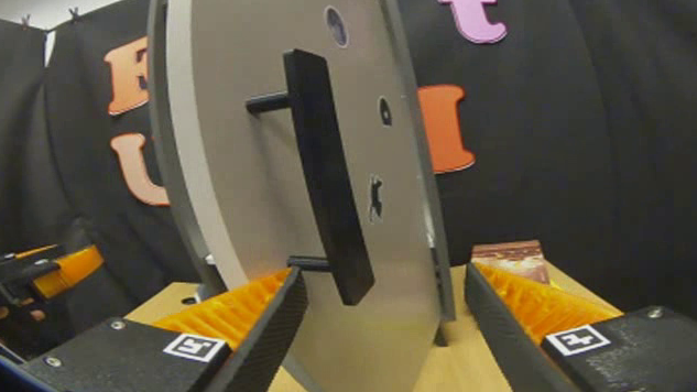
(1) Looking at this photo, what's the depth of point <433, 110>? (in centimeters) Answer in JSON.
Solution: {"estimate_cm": 98.8}
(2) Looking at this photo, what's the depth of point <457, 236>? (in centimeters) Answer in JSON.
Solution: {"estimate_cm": 101.7}
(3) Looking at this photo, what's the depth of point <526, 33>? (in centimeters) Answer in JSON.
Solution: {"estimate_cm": 91.9}
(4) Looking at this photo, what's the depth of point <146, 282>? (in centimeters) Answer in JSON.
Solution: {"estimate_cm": 91.4}
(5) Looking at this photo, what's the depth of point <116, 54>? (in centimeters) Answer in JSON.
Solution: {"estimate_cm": 75.4}
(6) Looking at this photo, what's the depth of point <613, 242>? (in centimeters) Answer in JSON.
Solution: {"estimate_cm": 95.0}
